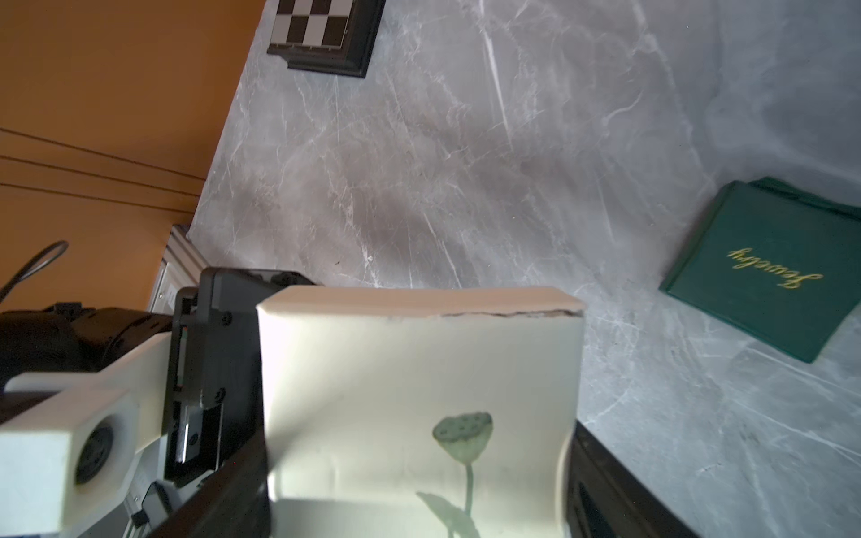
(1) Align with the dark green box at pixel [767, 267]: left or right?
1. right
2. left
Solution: 1.
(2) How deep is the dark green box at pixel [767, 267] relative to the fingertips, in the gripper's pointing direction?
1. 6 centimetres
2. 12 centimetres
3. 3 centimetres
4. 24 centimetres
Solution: 2.
